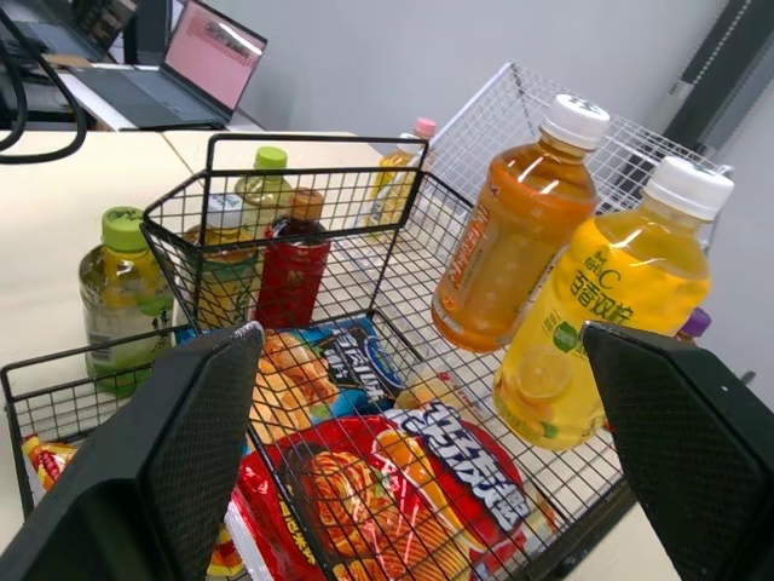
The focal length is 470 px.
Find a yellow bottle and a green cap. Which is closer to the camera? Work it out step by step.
Yellow bottle: at (633, 269), depth ≈ 18.8 cm
Green cap: at (122, 220), depth ≈ 29.8 cm
Comparison: 18.8 < 29.8
Closer: yellow bottle
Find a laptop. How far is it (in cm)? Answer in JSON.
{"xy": [213, 55], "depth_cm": 119.0}
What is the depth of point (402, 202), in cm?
55.3
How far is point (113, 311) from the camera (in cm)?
31.4
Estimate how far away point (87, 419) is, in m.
0.34
